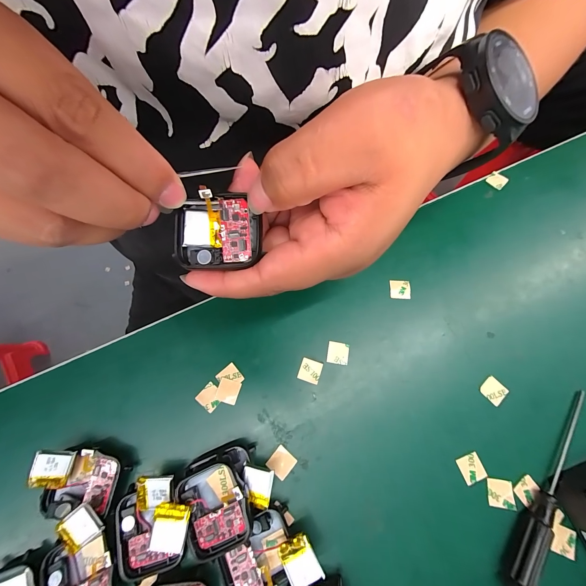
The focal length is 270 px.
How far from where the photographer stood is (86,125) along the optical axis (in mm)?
91

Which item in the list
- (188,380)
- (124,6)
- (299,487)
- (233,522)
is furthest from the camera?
(188,380)

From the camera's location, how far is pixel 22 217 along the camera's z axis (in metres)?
0.094

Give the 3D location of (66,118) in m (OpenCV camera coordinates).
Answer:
(-0.073, -0.056, 0.088)

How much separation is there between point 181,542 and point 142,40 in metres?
0.251

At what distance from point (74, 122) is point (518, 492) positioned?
298mm

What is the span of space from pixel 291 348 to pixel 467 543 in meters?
0.160

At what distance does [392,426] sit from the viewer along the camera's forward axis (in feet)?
0.626

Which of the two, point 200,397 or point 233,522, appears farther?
point 200,397

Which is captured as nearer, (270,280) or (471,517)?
(270,280)

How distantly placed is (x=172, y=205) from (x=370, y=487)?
0.205 meters

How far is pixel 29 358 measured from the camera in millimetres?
820

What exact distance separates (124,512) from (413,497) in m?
0.180

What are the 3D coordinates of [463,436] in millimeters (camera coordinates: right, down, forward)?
(116, 98, 186)

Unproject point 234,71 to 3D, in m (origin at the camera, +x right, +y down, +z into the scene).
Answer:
(-0.029, -0.110, 0.136)

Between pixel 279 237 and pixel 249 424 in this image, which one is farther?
pixel 249 424

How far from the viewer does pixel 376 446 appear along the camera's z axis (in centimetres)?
18.7

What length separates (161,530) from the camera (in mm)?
149

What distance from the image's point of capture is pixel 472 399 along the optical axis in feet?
0.635

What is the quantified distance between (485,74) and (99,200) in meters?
0.162

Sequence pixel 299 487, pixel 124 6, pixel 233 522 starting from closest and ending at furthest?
pixel 124 6
pixel 233 522
pixel 299 487

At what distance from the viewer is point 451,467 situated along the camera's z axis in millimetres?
180

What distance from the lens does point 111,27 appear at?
119mm
